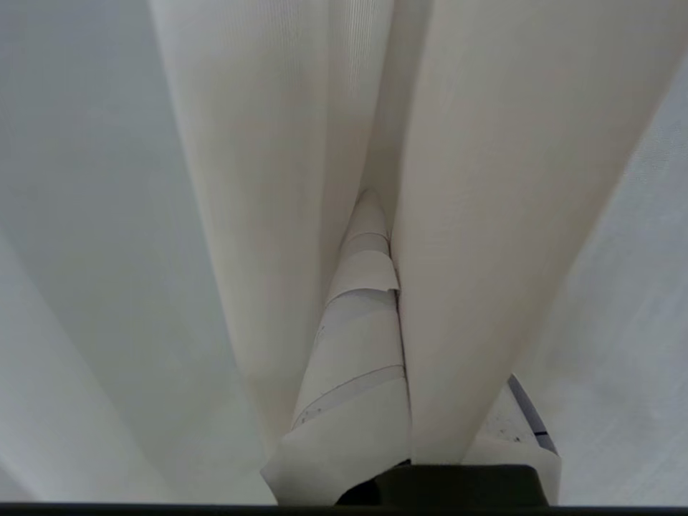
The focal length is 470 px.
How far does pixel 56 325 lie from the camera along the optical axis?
0.658ft

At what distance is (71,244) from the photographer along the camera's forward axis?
18.5 cm

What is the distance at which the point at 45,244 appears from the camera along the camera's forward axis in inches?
7.33

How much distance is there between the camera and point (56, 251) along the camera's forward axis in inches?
7.42

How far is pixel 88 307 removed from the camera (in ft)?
0.64

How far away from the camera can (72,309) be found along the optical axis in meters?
0.20
